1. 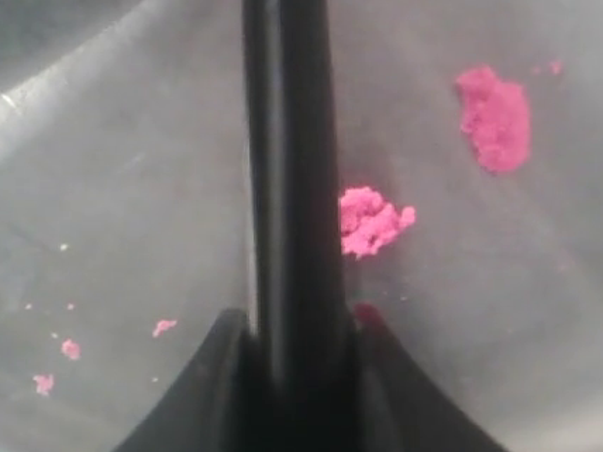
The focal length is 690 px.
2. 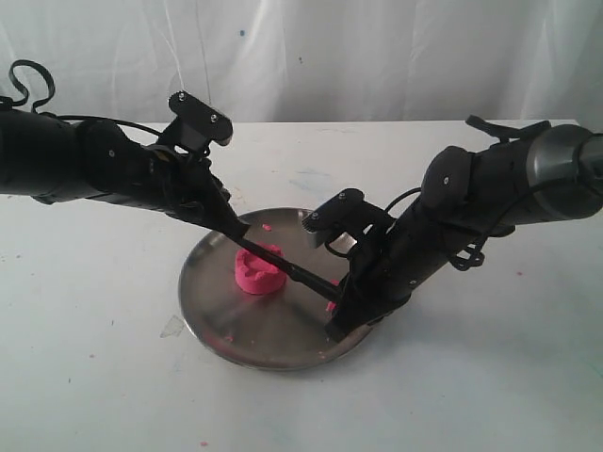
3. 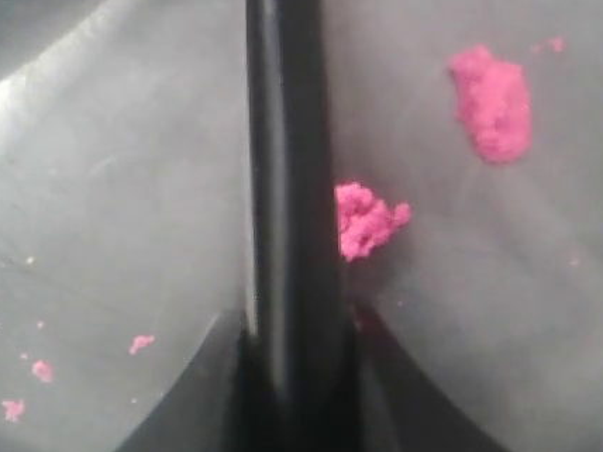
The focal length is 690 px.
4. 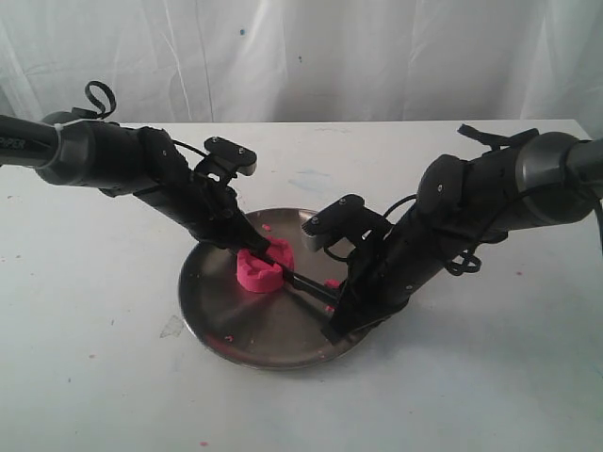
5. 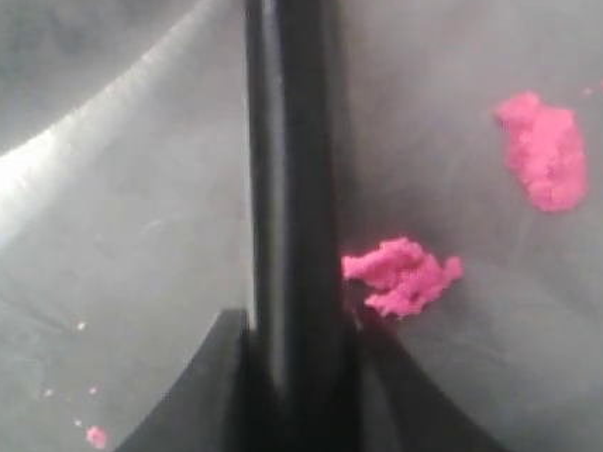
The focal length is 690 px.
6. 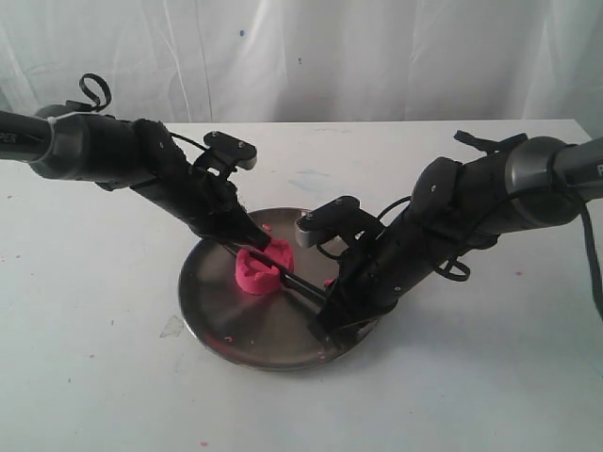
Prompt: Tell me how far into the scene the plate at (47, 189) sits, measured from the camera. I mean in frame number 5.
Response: About 137 mm.

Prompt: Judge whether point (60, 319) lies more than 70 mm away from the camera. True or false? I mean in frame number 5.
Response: True.

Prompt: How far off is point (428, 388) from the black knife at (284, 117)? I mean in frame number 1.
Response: About 48 mm.

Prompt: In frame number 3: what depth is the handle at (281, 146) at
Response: About 117 mm.

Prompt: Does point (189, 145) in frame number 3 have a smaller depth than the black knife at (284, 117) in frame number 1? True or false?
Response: False.

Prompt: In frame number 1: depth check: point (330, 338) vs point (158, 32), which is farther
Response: Point (158, 32).

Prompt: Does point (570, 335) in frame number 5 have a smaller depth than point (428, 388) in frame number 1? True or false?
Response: False.

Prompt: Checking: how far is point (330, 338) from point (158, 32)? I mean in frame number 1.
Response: About 78 mm.

